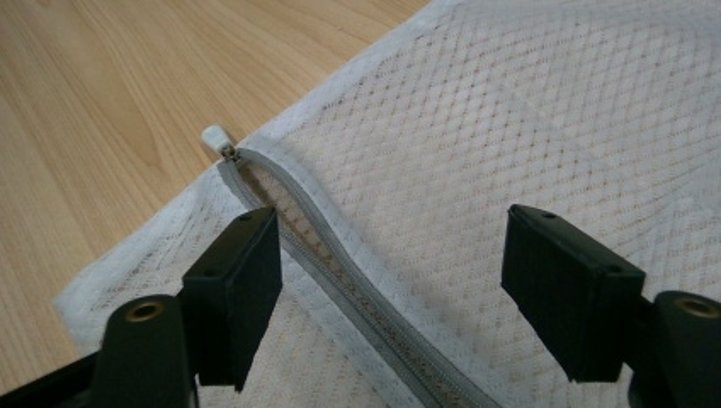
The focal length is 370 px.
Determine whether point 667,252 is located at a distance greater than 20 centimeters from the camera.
No.

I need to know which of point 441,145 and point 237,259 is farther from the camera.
Point 441,145.

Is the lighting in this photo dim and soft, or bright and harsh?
Dim and soft

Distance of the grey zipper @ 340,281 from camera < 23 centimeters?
Yes.

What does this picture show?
A white mesh fabric bag with a grey zipper lies on a light wood-grain surface, with two black gripper fingers in the foreground.

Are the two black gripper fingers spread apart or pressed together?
Spread apart

